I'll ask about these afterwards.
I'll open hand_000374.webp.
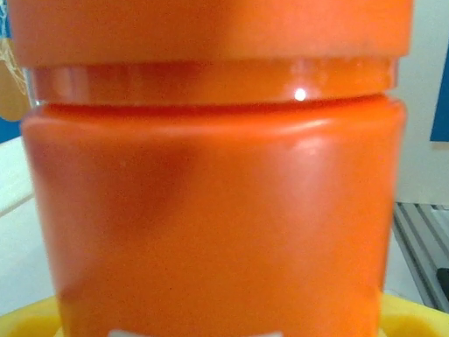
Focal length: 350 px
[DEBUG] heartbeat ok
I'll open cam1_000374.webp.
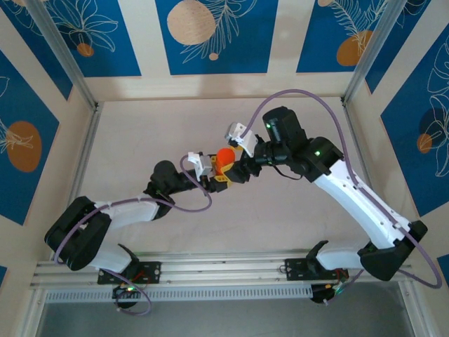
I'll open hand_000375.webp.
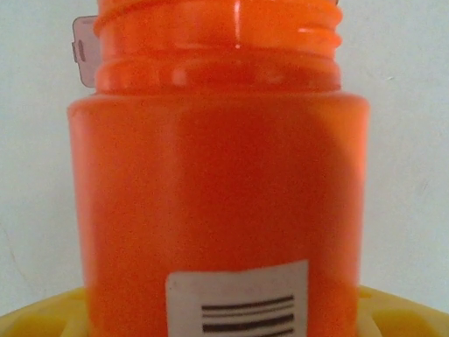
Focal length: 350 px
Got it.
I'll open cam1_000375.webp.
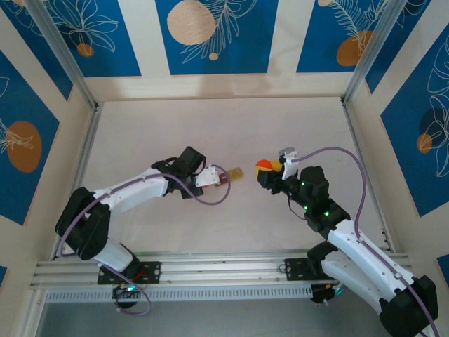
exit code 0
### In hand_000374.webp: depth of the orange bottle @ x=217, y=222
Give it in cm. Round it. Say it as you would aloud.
five centimetres

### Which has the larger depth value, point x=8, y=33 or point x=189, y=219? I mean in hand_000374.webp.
point x=8, y=33

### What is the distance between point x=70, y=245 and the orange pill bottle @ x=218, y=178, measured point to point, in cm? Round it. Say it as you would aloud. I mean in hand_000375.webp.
eighteen centimetres

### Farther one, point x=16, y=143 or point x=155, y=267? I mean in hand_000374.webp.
point x=16, y=143

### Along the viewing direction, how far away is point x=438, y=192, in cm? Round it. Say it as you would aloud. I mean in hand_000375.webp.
fourteen centimetres

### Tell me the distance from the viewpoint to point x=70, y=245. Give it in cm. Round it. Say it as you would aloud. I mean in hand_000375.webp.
twenty centimetres

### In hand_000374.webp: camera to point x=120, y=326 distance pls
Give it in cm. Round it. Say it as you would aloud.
five centimetres

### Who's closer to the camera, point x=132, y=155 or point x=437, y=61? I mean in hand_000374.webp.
point x=132, y=155

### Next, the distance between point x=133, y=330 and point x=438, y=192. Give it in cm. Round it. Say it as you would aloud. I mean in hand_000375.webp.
thirteen centimetres

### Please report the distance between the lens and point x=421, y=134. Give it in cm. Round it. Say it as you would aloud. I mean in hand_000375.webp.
thirteen centimetres

